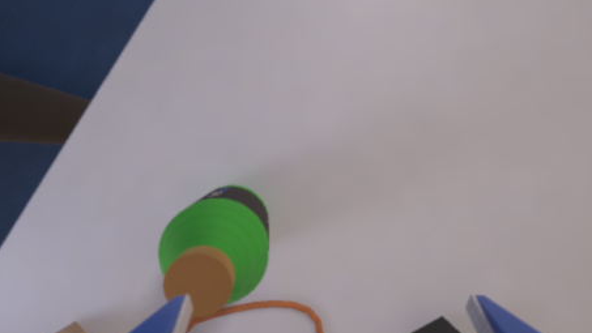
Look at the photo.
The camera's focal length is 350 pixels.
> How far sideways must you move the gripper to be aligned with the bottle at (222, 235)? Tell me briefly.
Approximately 51 millimetres to the left.
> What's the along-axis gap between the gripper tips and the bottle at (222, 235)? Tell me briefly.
Roughly 64 millimetres.
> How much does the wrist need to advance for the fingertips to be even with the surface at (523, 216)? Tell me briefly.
196 millimetres forward.
